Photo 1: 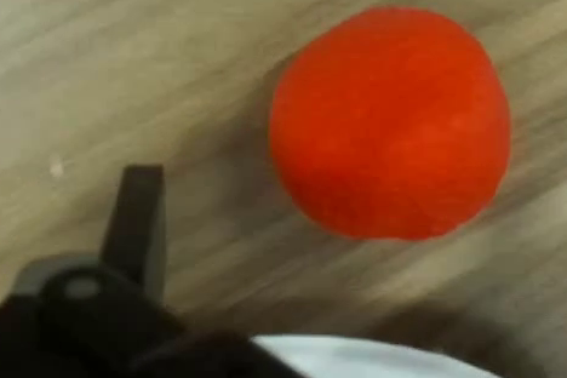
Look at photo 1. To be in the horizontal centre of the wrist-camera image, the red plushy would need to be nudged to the left.
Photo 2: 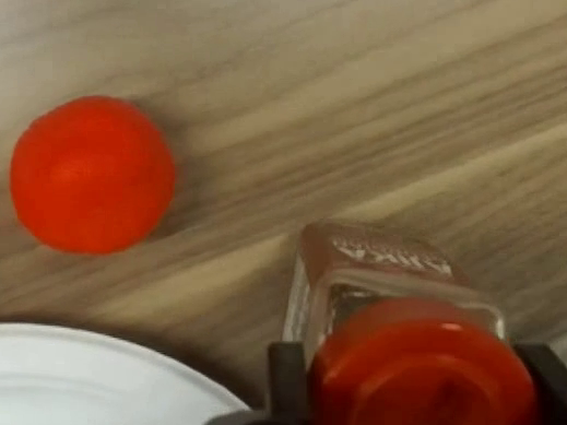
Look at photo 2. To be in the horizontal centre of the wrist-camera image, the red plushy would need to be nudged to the right.
